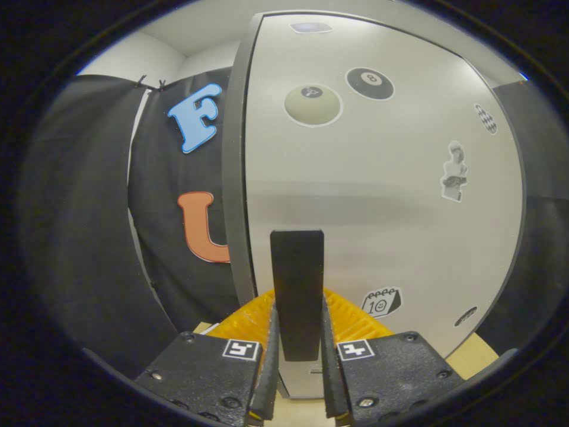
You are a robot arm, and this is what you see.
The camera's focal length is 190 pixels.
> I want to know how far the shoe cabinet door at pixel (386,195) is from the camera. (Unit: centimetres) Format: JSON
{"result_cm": 13.9}
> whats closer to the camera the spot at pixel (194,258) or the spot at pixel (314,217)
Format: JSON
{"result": "spot at pixel (314,217)"}
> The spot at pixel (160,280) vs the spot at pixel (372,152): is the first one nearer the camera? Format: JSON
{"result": false}
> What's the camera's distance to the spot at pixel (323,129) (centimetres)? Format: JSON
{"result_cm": 13.8}
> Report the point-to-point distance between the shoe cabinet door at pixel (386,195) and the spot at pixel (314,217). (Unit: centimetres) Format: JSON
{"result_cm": 6.2}
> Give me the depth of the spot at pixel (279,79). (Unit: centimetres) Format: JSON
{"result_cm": 13.5}
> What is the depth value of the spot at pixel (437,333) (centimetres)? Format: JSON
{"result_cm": 14.8}
